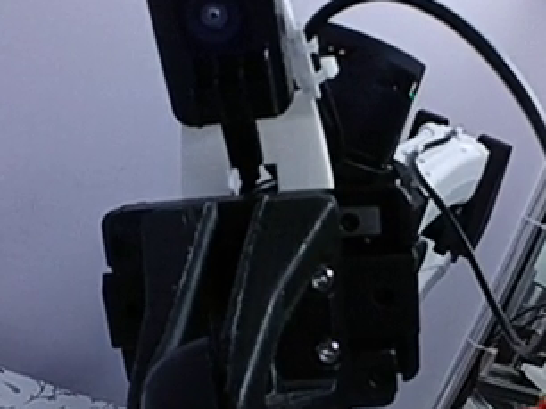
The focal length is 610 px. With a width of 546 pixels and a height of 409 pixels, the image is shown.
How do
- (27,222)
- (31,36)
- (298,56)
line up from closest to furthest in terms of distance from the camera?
(298,56)
(31,36)
(27,222)

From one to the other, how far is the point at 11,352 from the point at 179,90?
66.0 centimetres

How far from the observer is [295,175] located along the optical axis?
187mm

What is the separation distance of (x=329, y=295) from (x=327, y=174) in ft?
0.139

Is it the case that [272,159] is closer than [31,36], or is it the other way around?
[272,159]

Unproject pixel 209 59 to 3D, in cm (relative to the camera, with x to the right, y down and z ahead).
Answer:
(-1.8, -4.0, 16.5)

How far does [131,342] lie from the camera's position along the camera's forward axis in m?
0.188

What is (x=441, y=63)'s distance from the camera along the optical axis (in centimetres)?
69.9

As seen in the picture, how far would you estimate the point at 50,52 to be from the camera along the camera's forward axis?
64.9 centimetres

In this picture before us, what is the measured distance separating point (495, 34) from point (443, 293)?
33.9 cm

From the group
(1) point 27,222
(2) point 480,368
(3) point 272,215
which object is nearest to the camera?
(3) point 272,215

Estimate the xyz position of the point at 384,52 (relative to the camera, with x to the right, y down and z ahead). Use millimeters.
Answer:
(45, -62, 239)

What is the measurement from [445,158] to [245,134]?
28.8cm

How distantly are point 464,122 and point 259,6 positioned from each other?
0.611 metres

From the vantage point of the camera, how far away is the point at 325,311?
6.41 inches

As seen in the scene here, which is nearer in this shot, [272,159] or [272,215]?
[272,215]

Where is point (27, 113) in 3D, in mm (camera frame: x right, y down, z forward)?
(-283, -106, 660)

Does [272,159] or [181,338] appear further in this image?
[272,159]

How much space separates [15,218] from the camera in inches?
26.85

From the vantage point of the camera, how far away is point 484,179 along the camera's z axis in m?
0.504

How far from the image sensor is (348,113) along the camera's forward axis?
0.800ft

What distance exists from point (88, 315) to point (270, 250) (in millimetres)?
625

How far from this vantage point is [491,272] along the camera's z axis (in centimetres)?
76.5
